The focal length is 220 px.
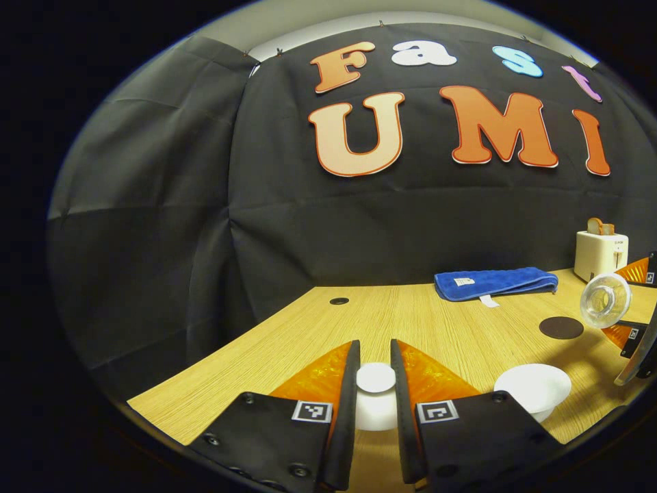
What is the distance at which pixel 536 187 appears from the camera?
375 mm

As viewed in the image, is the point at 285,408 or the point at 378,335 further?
the point at 378,335

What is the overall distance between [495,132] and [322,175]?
0.545 meters

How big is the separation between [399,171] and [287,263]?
490 millimetres

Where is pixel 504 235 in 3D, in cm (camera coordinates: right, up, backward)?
(48.7, 4.0, -46.7)

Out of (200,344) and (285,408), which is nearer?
(285,408)

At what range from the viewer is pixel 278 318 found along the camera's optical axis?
0.495m

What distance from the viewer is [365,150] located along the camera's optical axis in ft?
1.950

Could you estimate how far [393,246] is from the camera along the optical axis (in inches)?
24.66

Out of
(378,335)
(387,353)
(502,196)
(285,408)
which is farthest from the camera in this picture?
(502,196)

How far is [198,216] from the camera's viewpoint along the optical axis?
1.897 feet

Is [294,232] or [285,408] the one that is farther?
[294,232]

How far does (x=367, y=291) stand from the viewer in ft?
2.110

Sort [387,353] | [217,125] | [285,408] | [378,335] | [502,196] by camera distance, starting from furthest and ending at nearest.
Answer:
[217,125] > [502,196] > [378,335] > [387,353] > [285,408]

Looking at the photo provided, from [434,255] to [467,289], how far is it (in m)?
0.157

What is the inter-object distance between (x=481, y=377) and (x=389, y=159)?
618 millimetres

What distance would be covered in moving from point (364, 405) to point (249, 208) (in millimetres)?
726

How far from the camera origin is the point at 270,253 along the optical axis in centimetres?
73.3

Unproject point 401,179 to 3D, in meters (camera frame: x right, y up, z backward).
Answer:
(0.199, 0.220, -0.569)

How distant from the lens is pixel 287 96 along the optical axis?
1.964ft

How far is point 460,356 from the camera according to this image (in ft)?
0.805

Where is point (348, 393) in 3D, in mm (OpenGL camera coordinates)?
(5, -79, -82)

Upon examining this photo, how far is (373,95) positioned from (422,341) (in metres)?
0.770
